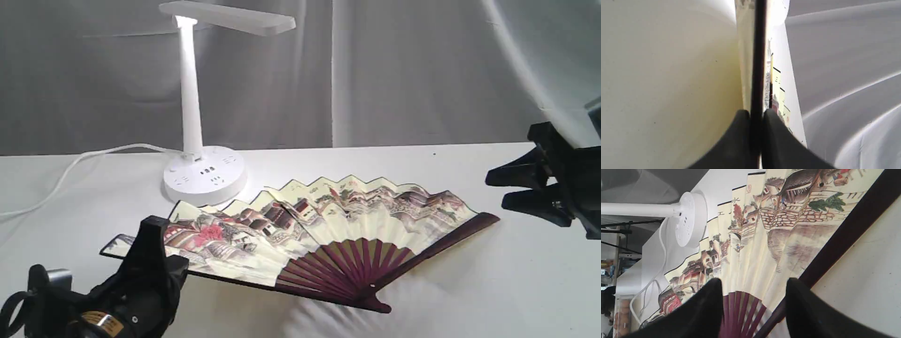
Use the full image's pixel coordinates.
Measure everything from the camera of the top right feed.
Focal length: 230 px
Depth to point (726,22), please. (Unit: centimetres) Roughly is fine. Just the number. 28
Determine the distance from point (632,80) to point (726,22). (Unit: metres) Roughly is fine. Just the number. 0.15
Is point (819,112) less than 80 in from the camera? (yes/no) yes
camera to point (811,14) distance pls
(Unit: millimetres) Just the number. 1071
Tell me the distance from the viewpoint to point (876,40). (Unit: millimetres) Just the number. 1075
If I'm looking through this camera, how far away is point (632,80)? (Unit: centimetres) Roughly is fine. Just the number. 17
